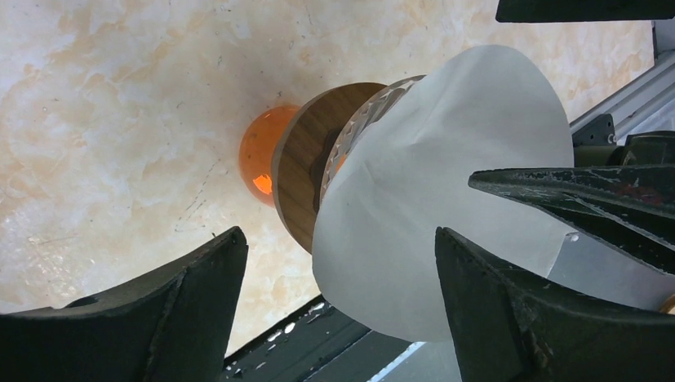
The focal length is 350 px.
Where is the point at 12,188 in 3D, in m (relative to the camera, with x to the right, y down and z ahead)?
(-0.220, -0.001, 0.238)

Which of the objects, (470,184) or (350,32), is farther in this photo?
(350,32)

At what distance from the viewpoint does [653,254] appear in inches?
4.84

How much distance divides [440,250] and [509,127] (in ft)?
0.176

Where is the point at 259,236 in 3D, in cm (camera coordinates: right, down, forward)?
(-7.0, 4.0, 31.5)

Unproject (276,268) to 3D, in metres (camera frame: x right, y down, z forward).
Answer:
(-0.057, 0.071, 0.327)

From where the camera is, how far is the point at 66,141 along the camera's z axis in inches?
9.66

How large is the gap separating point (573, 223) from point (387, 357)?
0.315 meters

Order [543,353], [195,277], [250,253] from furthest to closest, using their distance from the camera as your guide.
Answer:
1. [250,253]
2. [195,277]
3. [543,353]

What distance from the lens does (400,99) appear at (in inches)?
4.15

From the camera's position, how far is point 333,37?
31.2 cm

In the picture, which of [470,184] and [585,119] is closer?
[470,184]

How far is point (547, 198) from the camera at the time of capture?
0.124 m

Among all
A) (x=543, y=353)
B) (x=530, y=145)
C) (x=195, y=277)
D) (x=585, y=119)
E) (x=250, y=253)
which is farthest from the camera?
(x=585, y=119)

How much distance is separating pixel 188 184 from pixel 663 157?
0.444 meters

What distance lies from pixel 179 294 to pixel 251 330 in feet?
0.868

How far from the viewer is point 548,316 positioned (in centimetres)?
6.9

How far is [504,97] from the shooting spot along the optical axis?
12.3 centimetres

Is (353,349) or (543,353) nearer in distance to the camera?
(543,353)

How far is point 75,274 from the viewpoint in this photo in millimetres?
261

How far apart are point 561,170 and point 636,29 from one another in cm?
56.2

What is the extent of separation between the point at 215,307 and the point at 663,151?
436mm

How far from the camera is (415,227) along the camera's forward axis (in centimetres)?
13.4
